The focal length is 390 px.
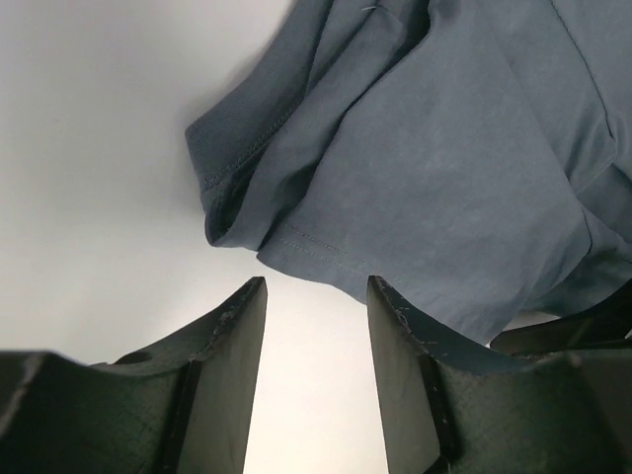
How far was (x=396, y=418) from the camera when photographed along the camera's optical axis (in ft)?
0.33

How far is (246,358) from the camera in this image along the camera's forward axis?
0.11 meters

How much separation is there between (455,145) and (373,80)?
0.203ft

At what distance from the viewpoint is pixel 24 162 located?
5.56 inches

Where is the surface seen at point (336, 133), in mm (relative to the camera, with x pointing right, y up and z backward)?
(6, 46, -168)

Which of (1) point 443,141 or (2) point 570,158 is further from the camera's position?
(2) point 570,158

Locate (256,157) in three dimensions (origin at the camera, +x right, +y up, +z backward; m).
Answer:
(-0.028, 0.036, -0.166)

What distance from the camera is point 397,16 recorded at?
0.15 m

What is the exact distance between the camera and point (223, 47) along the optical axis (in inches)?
5.92

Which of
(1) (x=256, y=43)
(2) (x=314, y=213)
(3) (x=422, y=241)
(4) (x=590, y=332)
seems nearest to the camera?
(1) (x=256, y=43)

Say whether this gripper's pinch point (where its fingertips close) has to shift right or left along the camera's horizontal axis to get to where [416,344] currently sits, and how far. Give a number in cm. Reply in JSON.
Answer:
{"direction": "right", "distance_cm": 2.3}

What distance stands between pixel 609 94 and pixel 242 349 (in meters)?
0.27

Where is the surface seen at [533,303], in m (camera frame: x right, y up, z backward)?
(0.161, -0.047, -0.295)

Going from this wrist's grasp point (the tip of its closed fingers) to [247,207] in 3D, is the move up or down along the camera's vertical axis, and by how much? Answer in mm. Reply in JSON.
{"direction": "up", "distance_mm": 32}

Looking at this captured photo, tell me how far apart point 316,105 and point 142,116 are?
0.223 feet

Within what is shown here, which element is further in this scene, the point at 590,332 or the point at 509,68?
the point at 590,332

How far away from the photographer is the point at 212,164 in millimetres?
159

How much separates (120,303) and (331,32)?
0.15 metres

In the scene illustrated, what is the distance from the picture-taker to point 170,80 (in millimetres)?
148

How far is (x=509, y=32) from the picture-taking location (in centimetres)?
19.2

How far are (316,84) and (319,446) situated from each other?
0.783ft

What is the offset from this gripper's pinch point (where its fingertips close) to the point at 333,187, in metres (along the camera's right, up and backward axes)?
(0.007, 0.042, -0.028)

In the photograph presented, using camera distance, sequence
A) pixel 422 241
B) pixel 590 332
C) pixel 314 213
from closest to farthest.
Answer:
1. pixel 314 213
2. pixel 422 241
3. pixel 590 332

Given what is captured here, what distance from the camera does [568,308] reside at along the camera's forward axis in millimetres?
302

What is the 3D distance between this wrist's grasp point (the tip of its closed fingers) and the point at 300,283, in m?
0.06

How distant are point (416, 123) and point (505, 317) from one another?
0.18 metres
